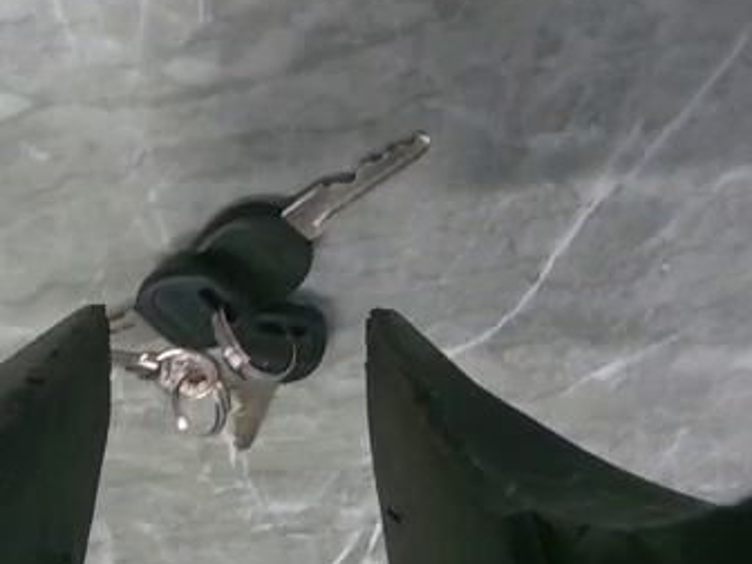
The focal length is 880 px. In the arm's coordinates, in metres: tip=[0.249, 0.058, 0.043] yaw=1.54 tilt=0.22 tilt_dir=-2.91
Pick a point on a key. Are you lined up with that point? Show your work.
Key: at (262, 236)
Spot straight below the gripper: (250, 213)
Offset right in the picture ≈ 0.002 m
Offset up in the picture ≈ -0.005 m
Picture right, in the arm's axes = (cos(yaw), sin(yaw)) = (cos(1.54), sin(1.54)) = (0.031, 1.000)
Picture up, in the arm's axes = (-sin(yaw), cos(yaw)) = (-1.000, 0.031)
Move = offset right × picture right + offset up × picture up = 0.002 × (0.031, 1.000) + (-0.005) × (-1.000, 0.031) = (0.005, 0.002) m
Target = tip + move = (0.249, 0.058) + (0.005, 0.002) = (0.254, 0.060) m
Distance to move = √(0.005² + 0.002²) = 0.005 m
Lined up (within 0.02 m)? 0.005 < 0.02, so yes
